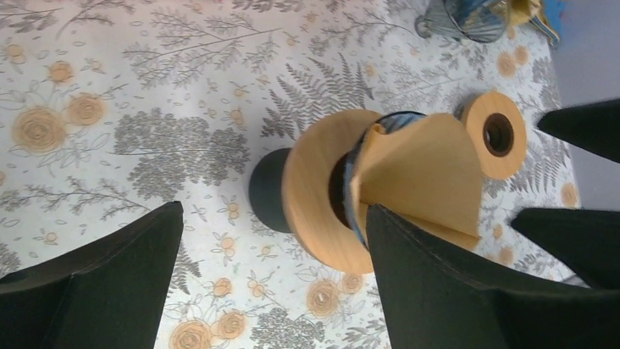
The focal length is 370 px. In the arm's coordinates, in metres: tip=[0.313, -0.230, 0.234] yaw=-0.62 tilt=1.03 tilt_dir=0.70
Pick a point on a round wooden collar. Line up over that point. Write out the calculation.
Round wooden collar: pixel (327, 238)
Spot straight below the gripper: (188, 205)
Error right in the image ≈ 0.073 m
Error up in the image ≈ -0.021 m
Image right, in the arm's axes = (cos(yaw), sin(yaw)) = (cos(-0.62), sin(-0.62)) = (0.814, -0.581)
Image up, in the arm's axes = (-sin(yaw), cos(yaw)) = (0.581, 0.814)
Move = error right × image right + error up × image up = 0.073 × (0.814, -0.581) + (-0.021) × (0.581, 0.814) = (0.047, -0.060) m
Goal = tip + move = (0.313, -0.230) + (0.047, -0.060) = (0.360, -0.290) m
Distance to move = √(0.047² + (-0.060)²) = 0.076 m
Lined up to begin with (within 0.02 m)? 0.076 ≥ 0.02, so no
